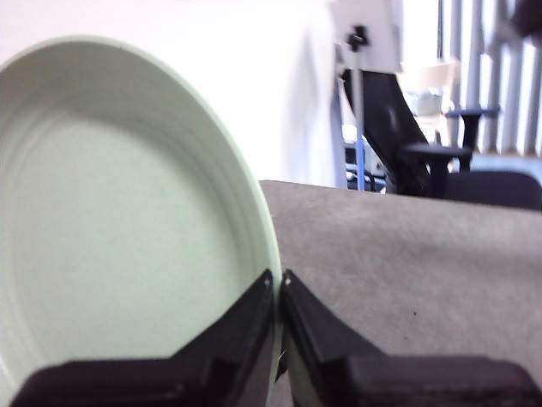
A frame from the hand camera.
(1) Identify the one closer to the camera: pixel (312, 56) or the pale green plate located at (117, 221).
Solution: pale green plate located at (117, 221)
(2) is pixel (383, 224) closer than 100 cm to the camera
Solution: yes
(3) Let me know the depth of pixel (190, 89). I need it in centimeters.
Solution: 14.9
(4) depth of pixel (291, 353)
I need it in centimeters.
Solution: 10.5
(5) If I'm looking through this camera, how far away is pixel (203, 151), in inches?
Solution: 6.2
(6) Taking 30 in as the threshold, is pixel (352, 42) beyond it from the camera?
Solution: yes
